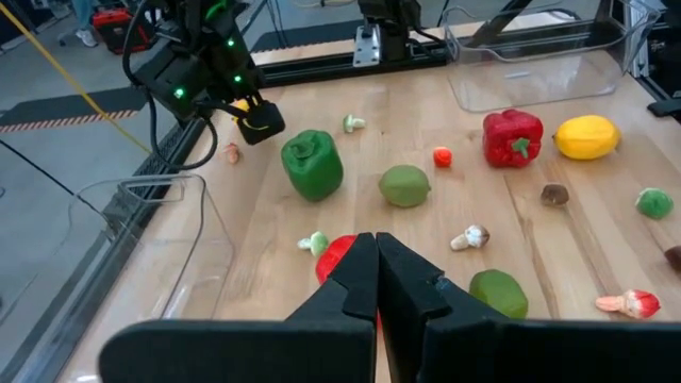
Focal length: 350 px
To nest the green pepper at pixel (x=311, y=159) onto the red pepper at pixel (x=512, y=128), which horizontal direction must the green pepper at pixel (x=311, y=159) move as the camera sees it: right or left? right
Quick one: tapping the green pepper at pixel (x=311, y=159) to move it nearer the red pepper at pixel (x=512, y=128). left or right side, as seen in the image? left
